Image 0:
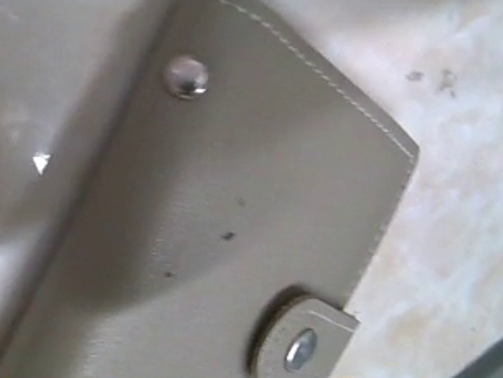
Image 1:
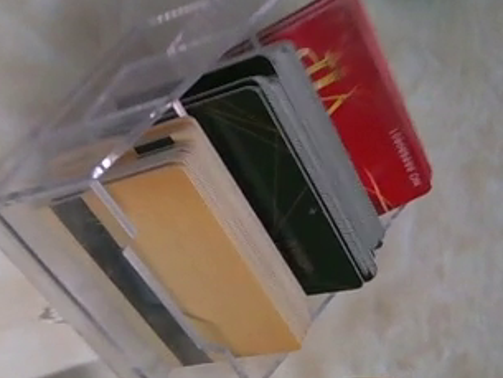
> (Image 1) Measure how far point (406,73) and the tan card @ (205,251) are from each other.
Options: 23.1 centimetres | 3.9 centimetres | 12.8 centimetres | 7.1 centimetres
23.1 centimetres
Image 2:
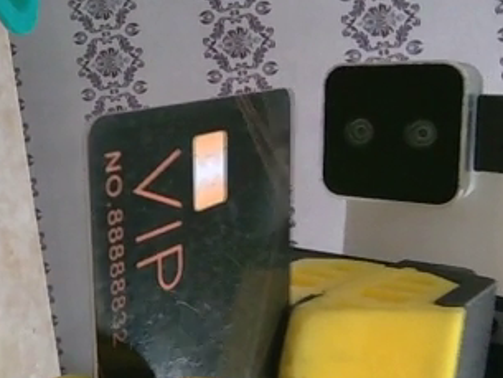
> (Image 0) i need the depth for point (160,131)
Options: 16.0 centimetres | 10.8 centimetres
10.8 centimetres
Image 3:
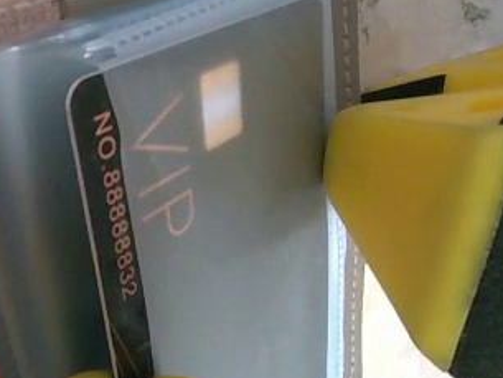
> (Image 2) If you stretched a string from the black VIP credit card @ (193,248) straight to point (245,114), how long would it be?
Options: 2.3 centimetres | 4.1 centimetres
2.3 centimetres
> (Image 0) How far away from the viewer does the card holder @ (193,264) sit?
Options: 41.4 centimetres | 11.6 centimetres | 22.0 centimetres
11.6 centimetres
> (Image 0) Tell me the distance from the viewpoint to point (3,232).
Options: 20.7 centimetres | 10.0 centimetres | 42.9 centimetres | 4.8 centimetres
10.0 centimetres
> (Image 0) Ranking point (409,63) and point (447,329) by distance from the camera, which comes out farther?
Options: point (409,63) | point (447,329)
point (447,329)
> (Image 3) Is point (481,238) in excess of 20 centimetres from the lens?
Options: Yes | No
No
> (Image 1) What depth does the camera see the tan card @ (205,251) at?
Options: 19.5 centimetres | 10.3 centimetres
19.5 centimetres
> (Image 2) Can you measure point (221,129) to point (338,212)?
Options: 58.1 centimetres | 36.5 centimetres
58.1 centimetres
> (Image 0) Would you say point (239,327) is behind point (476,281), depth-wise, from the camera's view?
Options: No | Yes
No
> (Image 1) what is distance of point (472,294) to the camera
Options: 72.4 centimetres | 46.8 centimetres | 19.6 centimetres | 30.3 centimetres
46.8 centimetres
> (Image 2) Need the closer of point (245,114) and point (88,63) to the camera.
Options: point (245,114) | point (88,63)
point (245,114)
